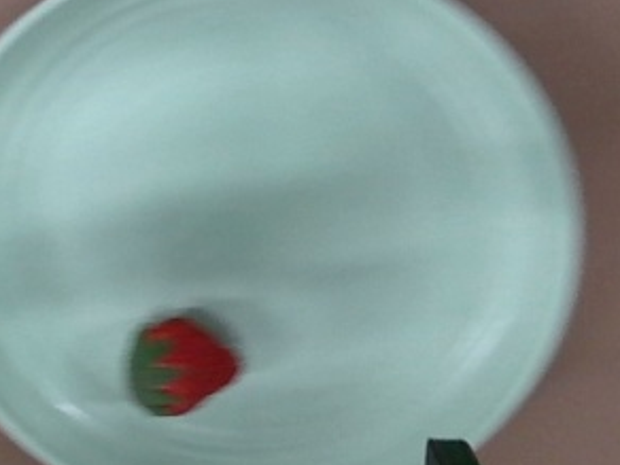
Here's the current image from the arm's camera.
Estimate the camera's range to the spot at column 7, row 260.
262 millimeters
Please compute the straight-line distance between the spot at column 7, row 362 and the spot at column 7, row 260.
35 millimeters
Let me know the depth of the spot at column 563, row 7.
247 millimeters
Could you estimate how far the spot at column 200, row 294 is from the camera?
276 millimeters
